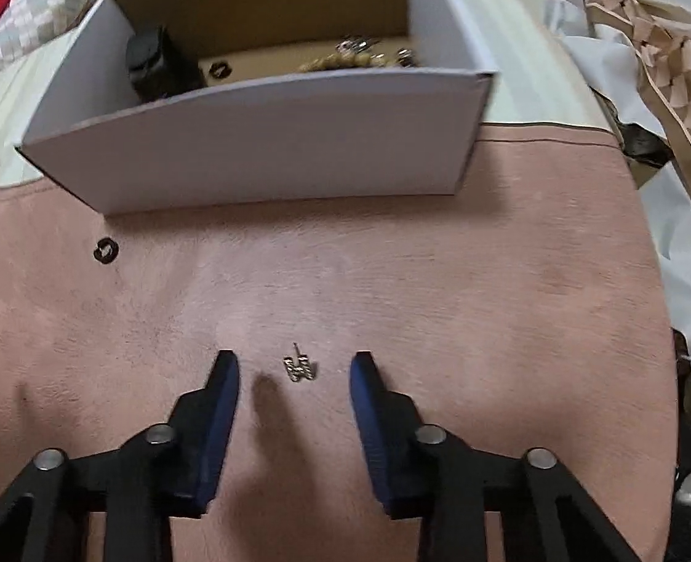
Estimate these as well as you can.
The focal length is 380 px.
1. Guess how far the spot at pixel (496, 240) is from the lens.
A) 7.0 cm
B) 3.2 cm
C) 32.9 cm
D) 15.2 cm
D
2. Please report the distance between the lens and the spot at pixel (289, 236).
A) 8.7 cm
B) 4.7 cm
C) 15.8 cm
C
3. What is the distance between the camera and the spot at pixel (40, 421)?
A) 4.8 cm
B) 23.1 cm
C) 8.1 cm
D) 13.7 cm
D
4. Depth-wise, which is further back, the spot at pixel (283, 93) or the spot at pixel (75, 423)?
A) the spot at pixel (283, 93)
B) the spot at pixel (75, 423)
B
